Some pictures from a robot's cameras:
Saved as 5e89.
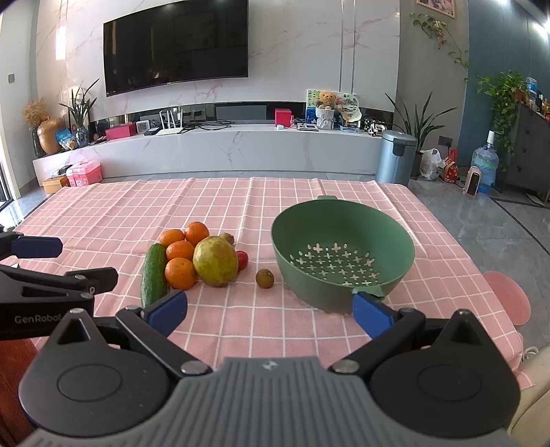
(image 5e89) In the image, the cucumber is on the left.
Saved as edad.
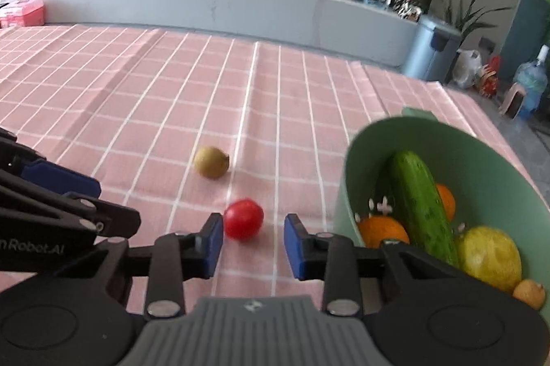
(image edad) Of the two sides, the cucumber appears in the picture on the right.
